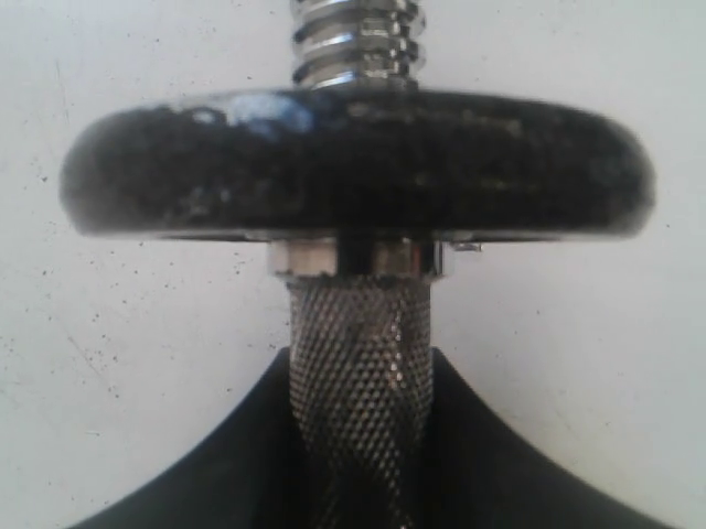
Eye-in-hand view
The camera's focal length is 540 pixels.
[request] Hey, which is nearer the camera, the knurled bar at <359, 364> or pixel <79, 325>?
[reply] In this photo, of the knurled bar at <359, 364> and pixel <79, 325>, the one closer to the camera is the knurled bar at <359, 364>.
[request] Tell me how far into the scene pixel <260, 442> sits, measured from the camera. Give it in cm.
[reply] The depth of pixel <260, 442> is 7.9 cm.
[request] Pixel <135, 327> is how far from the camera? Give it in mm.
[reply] Pixel <135, 327> has a depth from the camera of 138 mm.
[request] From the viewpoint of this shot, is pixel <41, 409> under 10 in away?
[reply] yes
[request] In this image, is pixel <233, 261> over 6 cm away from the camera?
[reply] yes
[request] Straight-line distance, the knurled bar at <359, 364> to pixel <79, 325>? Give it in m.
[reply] The knurled bar at <359, 364> and pixel <79, 325> are 0.089 m apart.
